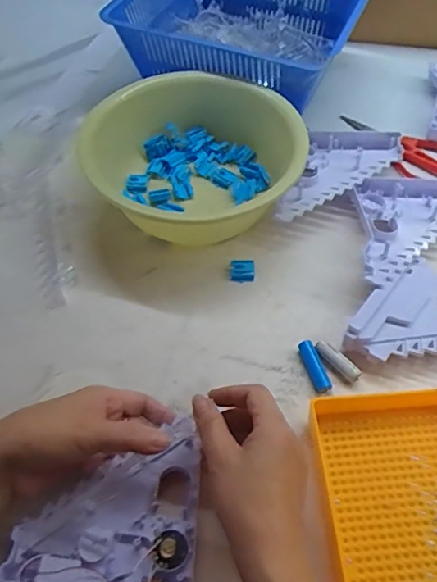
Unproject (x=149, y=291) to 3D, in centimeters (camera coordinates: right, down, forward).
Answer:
(-7.0, 0.0, 53.2)

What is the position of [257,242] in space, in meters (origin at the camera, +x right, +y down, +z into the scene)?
(0.043, -0.053, 0.568)

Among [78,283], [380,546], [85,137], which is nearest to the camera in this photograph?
[380,546]

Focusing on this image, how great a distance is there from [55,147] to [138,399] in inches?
13.94

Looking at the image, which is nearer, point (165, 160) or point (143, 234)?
point (143, 234)

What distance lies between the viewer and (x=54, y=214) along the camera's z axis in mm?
586

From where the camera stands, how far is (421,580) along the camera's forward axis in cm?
37.0

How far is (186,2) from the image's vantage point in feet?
2.579

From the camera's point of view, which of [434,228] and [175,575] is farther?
[434,228]

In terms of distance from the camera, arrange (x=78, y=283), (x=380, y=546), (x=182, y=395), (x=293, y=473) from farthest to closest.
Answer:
(x=78, y=283)
(x=182, y=395)
(x=380, y=546)
(x=293, y=473)

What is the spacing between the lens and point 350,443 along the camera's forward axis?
43.1cm

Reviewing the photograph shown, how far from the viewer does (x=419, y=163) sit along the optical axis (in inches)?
25.96

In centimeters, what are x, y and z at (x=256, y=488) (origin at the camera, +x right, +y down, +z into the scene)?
(2.4, 12.7, 33.2)

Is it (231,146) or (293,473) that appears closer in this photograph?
(293,473)

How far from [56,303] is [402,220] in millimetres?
374

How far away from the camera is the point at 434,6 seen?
0.739 metres

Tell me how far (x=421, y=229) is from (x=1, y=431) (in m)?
0.443

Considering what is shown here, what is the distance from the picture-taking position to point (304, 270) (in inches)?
21.81

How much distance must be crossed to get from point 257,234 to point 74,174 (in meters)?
0.223

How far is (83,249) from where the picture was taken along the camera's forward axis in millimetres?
562

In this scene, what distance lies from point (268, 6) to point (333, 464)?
0.656 m

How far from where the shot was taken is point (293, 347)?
0.495m

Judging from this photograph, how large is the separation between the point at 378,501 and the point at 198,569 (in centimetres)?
14.8
